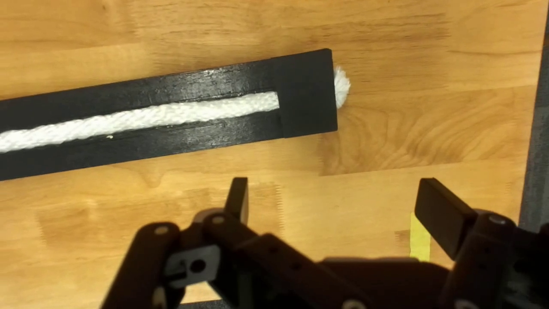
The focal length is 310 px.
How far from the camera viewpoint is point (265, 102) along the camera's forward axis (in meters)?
0.266

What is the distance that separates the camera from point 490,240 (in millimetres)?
96

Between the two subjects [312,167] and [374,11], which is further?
[312,167]

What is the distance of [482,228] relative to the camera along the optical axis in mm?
109

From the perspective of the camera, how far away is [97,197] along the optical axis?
1.133ft

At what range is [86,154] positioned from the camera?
276mm

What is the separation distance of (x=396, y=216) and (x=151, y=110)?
285mm

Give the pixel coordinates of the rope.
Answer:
(171,116)

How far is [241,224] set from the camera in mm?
113

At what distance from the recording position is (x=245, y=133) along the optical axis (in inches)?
10.85

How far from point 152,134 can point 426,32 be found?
10.87 inches

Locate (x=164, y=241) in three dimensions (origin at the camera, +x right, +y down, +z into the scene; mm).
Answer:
(-36, 27, 101)

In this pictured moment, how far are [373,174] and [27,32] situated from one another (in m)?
0.371

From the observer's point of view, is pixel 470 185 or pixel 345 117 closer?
pixel 345 117

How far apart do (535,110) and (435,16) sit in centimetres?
15.4

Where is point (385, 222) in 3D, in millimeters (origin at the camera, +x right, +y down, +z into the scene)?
(128, 77, 367)

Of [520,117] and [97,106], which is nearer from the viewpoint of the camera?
[97,106]

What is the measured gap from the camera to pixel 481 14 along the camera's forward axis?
305mm

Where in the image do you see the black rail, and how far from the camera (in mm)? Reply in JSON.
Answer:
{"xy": [309, 94], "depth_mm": 268}
